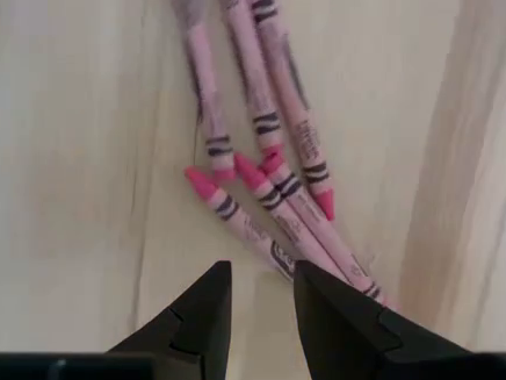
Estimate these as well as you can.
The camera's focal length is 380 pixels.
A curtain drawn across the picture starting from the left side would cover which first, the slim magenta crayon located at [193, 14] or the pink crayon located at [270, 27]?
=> the slim magenta crayon
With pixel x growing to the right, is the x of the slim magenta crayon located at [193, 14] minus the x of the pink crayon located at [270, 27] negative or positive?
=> negative
